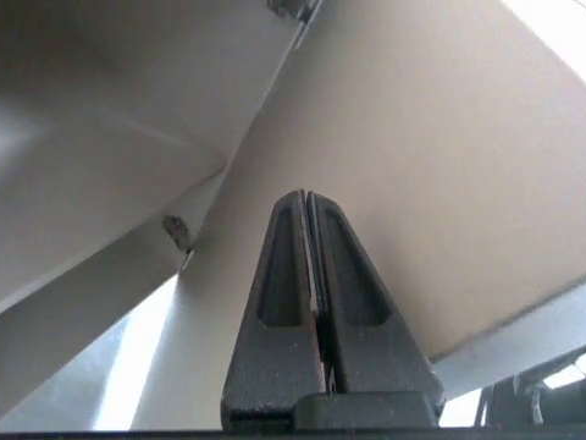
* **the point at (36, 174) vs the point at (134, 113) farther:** the point at (134, 113)
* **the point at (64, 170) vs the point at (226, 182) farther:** the point at (226, 182)
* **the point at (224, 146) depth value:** 50.4 centimeters
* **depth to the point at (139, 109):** 52.1 centimeters
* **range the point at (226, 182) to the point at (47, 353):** 35.0 centimeters
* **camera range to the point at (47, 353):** 53.6 centimeters
